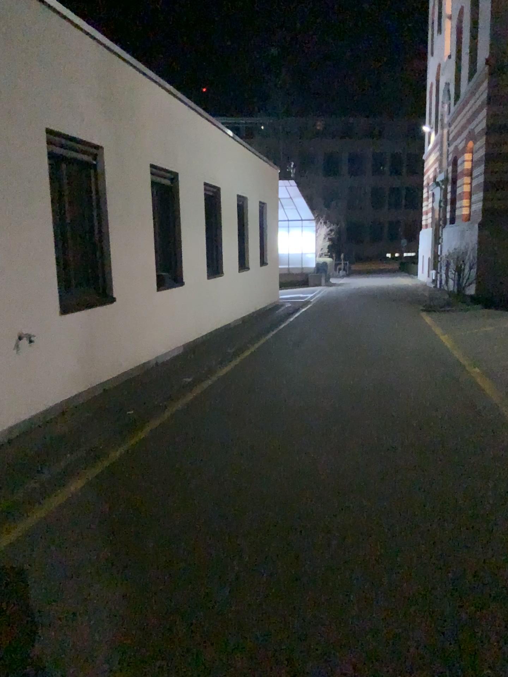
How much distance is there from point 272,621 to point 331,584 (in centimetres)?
39

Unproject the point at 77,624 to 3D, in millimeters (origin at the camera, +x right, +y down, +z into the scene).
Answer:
(-761, 1267, 2432)

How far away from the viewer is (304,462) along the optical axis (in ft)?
14.0

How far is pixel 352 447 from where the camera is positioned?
179 inches

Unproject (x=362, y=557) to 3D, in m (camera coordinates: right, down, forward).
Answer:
(0.56, 1.16, 2.88)

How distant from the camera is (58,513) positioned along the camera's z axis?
11.7ft

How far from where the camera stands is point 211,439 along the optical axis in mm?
4895

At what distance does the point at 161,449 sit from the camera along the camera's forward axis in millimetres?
4695

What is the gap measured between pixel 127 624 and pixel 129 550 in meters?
0.66

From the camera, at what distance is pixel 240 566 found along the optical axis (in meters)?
2.85

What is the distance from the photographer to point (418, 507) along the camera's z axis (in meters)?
3.43

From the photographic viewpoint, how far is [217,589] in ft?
8.69

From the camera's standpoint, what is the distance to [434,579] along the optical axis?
2.68 meters

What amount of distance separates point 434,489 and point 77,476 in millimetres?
2534

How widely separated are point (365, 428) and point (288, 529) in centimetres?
196

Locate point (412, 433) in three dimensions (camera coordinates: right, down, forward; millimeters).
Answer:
(1359, 873, 4785)
